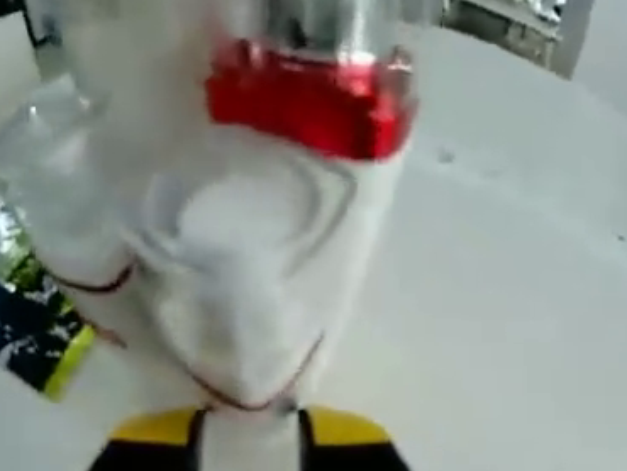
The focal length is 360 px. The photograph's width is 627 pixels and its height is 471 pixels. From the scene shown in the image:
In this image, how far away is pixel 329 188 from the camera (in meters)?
0.059

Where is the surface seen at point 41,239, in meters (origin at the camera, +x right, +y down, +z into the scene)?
(-0.064, 0.000, 0.067)

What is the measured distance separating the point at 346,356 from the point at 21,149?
0.147 meters

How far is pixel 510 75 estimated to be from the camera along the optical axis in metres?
0.492

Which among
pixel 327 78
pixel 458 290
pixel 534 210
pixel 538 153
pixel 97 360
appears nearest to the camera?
pixel 327 78

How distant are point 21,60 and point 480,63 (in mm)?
2034

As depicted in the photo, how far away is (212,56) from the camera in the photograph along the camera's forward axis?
2.45 inches

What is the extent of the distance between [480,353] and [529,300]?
58mm

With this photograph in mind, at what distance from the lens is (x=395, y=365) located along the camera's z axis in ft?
0.512

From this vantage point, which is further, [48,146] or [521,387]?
[521,387]

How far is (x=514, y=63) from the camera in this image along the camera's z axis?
0.559 meters

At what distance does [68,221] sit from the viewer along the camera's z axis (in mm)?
64

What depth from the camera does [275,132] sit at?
0.190 feet

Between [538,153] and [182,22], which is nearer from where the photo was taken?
[182,22]

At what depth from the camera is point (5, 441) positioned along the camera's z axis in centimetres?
9.7

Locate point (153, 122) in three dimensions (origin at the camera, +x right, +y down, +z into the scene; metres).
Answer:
(-0.034, -0.025, 0.069)

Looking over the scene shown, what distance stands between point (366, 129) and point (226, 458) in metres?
0.130

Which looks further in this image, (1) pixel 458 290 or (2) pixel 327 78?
(1) pixel 458 290

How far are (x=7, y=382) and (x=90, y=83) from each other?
15.7 centimetres

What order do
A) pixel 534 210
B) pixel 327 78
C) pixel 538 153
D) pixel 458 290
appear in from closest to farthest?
pixel 327 78 < pixel 458 290 < pixel 534 210 < pixel 538 153

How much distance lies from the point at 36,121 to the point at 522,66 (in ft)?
2.514

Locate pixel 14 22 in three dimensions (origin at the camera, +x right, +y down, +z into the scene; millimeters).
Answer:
(-1442, -1150, 1078)

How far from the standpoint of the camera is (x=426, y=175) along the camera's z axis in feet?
0.837
